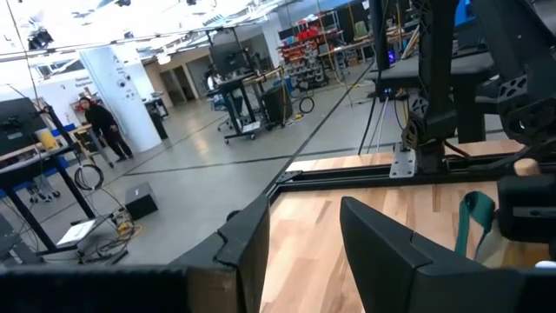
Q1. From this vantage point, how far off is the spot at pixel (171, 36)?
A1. 5.627m

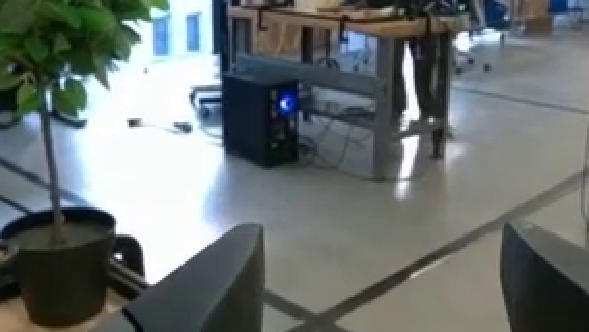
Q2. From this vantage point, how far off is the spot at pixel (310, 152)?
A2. 3.982m

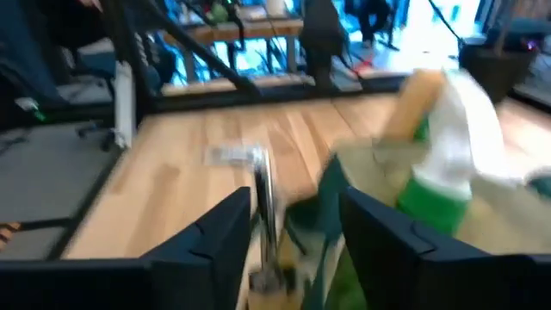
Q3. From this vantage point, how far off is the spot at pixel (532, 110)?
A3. 0.503m

